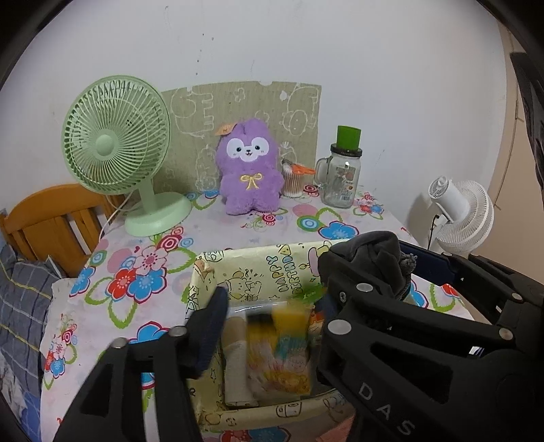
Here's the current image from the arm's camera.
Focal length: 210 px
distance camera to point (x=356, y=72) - 0.39 meters
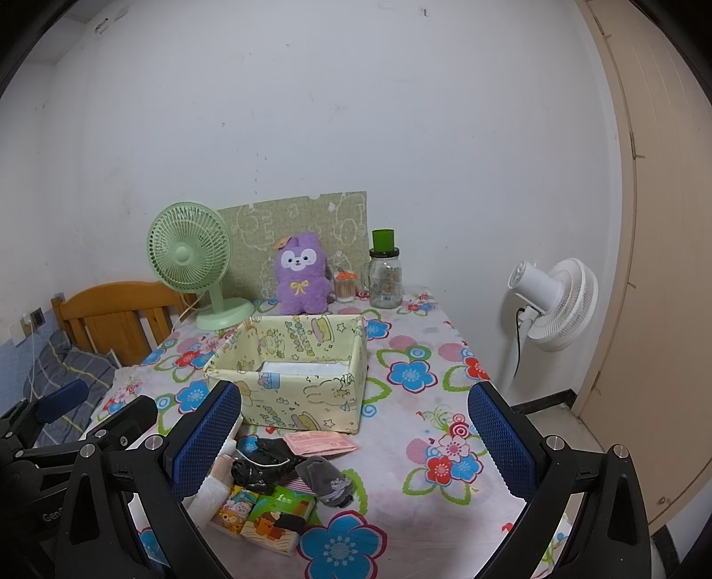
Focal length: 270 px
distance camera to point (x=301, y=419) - 0.32 meters
